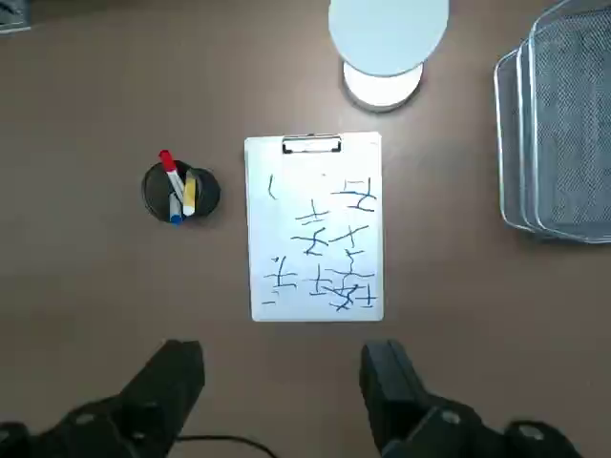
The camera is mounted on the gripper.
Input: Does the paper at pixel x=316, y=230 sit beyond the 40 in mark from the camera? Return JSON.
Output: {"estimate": false}
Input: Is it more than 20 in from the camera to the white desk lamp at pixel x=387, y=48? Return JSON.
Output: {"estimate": false}
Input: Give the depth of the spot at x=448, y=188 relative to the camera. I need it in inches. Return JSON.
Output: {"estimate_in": 23.2}
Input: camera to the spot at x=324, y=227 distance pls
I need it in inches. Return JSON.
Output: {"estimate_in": 23.9}
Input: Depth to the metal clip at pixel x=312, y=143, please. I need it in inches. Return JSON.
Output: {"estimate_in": 23.5}
